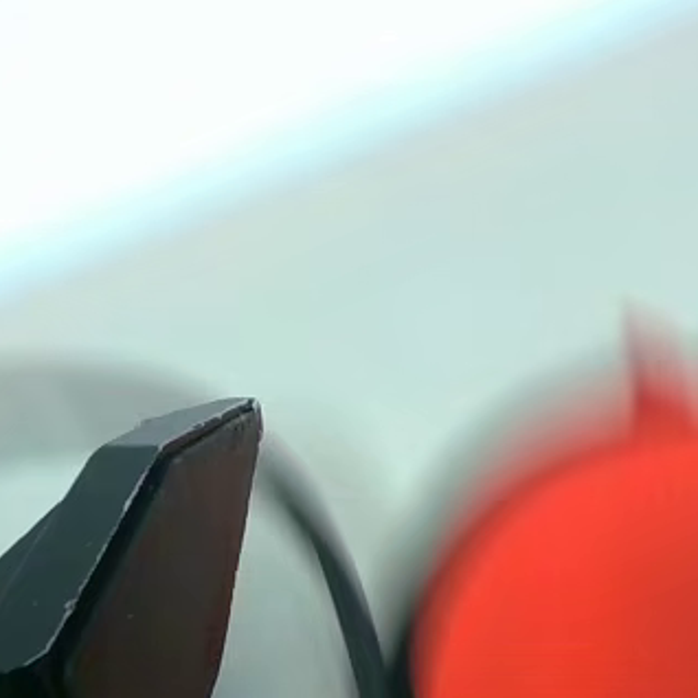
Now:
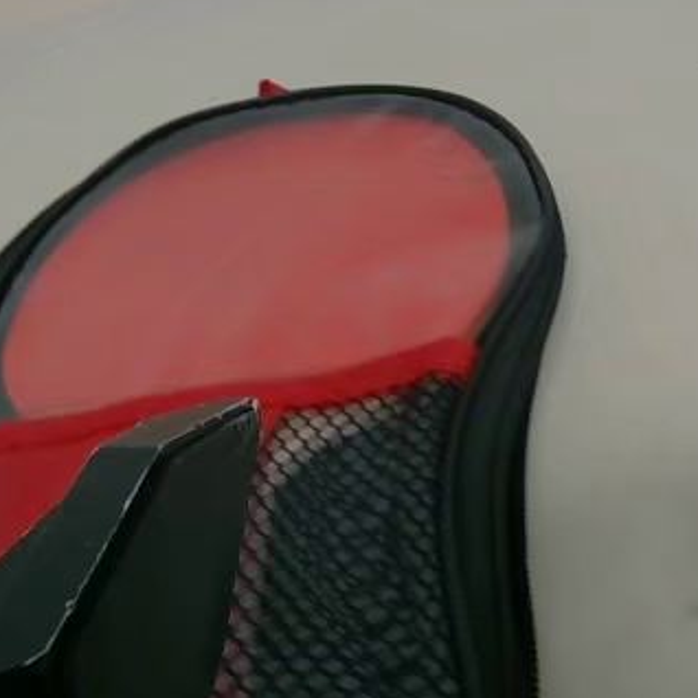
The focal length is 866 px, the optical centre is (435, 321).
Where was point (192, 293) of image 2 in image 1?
[630, 667]
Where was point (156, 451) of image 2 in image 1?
on the gripper
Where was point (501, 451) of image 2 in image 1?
out of view
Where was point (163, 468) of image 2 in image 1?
on the gripper
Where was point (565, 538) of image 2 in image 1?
out of view
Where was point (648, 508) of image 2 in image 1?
out of view
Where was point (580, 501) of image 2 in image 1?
out of view
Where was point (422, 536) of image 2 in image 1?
out of view
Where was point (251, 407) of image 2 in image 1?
on the gripper
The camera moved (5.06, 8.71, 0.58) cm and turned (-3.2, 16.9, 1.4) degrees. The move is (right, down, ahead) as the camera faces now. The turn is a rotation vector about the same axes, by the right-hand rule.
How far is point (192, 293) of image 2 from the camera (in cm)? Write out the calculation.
In image 1: (630, 667)
Lens distortion: small
Without the rotation = (630, 667) rotated by (3.2, -16.9, -1.4) degrees = (377, 603)
Parallax in y = 603 − 293 = 310 px
Pixels from centre = 603 − 321 = 282 px
Depth = (focal length × move down − pixels from centre × move ahead) ÷ parallax = (866 × 8.71 − 282 × 0.58) ÷ 310 = (7542.86 − 163.56) ÷ 310 = 7379.3 ÷ 310 = 23.8 cm
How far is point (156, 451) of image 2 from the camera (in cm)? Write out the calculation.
In image 1: it moves with the camera, so can't triangulate
Depth ≈ 7.7 cm
